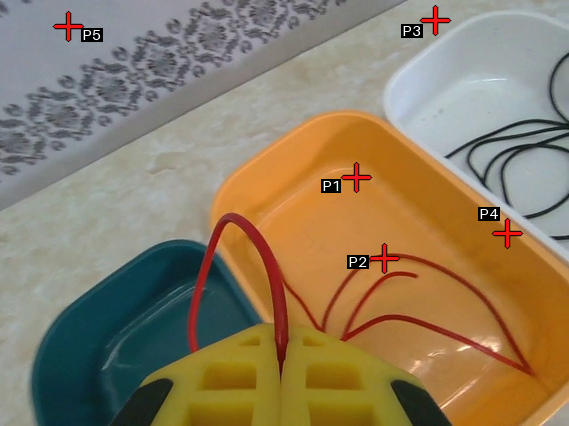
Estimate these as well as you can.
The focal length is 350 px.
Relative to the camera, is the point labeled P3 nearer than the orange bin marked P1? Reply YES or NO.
NO

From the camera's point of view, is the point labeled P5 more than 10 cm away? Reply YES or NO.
YES

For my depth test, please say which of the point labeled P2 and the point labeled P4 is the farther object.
the point labeled P2

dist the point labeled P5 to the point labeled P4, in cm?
38.5 cm

